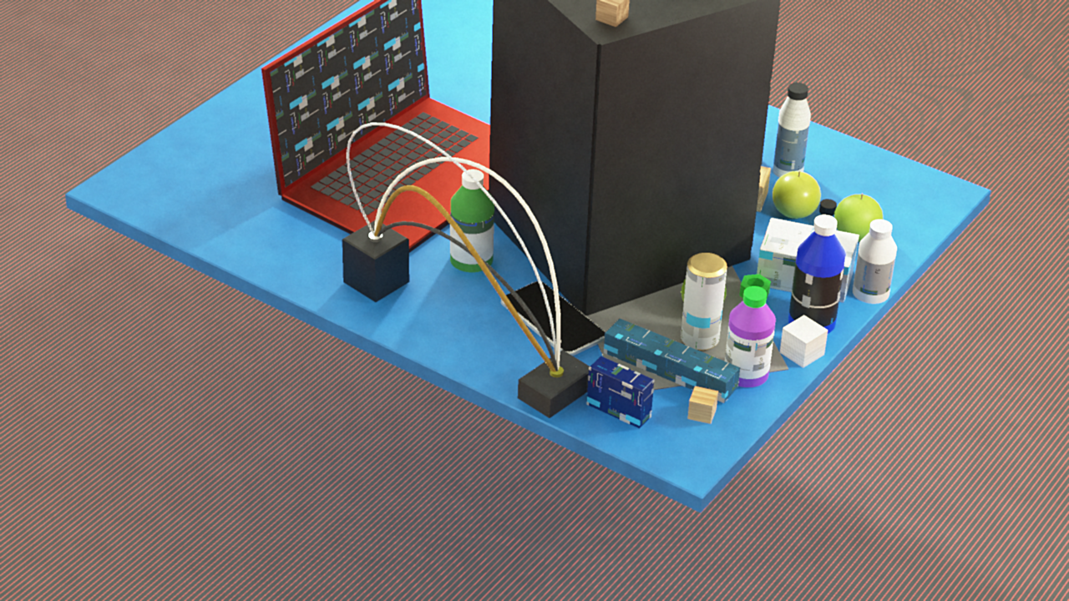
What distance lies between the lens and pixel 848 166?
3.44 m

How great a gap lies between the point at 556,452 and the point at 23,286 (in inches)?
42.55

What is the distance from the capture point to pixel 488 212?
3146 millimetres

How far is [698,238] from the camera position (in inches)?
124.25

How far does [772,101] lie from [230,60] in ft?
3.83

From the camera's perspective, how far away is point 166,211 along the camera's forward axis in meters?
3.29

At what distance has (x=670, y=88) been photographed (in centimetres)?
296.0

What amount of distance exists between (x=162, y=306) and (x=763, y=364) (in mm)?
1526

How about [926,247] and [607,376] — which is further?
[926,247]

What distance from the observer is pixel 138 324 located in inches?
161.75

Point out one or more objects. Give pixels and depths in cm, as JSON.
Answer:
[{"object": "can", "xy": [703, 301], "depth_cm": 301.6}, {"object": "box", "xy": [620, 391], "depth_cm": 292.8}]

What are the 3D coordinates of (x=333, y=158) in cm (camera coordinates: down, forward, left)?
(-21.5, 338.5, 30.4)

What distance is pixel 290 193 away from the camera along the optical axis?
331.7 cm

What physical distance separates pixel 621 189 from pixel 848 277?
369 millimetres

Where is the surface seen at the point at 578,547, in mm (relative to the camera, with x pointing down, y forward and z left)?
(406, 3687, -72)

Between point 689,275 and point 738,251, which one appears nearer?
point 689,275

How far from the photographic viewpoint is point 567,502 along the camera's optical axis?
148.47 inches

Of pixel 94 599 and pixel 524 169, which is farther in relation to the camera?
pixel 94 599
